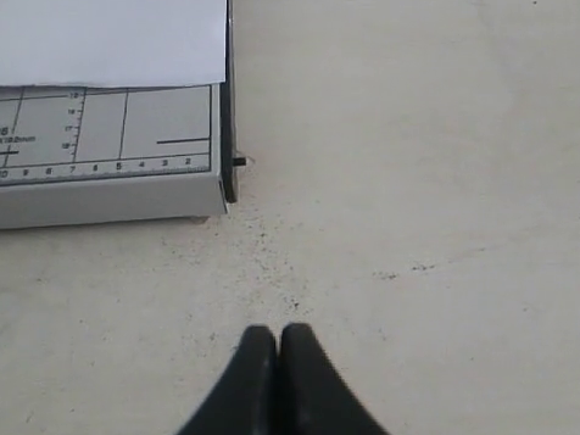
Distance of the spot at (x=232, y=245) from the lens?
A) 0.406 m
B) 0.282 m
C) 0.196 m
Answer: B) 0.282 m
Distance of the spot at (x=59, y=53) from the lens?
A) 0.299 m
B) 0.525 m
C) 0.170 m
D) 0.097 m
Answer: A) 0.299 m
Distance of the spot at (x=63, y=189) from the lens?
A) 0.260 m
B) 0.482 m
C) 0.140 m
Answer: A) 0.260 m
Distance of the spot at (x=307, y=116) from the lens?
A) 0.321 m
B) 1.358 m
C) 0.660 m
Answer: A) 0.321 m
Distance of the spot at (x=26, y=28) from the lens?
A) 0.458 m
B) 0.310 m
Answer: B) 0.310 m
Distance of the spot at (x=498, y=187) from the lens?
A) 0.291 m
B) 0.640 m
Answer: A) 0.291 m
